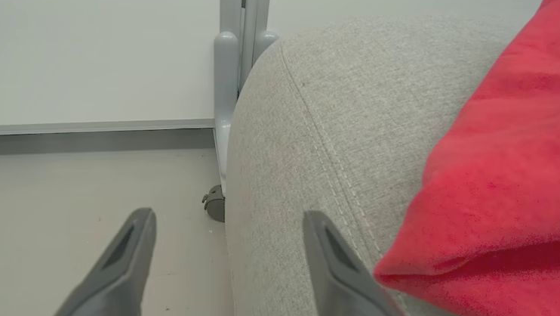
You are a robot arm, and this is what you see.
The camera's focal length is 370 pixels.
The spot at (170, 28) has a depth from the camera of 58.1 centimetres.
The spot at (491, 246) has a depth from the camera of 11.3 centimetres.
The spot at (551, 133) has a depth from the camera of 13.0 centimetres.
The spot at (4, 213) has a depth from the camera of 53.8 centimetres.
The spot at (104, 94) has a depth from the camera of 61.8 centimetres.
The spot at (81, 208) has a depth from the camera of 57.2 centimetres.
